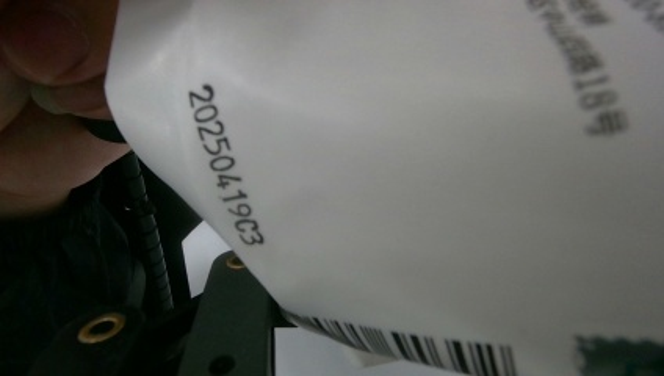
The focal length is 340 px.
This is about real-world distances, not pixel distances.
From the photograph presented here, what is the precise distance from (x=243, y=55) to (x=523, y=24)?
0.040 metres

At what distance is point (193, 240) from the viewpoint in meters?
0.391

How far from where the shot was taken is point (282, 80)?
5.2cm

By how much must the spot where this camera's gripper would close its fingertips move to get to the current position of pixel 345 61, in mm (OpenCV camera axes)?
(-7, -25, -62)

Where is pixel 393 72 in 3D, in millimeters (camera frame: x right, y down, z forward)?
(9, -16, 48)

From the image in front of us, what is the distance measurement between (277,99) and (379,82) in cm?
1.6

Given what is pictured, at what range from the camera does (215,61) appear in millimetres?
54

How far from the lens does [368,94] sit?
0.049 meters

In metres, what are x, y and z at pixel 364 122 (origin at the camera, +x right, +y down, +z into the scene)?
(0.005, -0.009, 0.049)

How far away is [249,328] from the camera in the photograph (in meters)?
0.069

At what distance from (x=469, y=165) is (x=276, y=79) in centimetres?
3.1

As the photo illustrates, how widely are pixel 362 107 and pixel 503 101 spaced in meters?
0.019

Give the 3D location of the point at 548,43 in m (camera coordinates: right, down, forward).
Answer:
(0.029, -0.019, 0.044)

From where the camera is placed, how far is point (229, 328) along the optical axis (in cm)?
6.9

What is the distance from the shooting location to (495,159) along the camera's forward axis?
4.6 cm

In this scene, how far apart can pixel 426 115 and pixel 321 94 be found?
0.051ft

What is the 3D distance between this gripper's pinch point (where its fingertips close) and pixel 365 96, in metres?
0.067

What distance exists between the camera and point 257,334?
0.067 metres

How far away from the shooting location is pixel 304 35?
52 millimetres
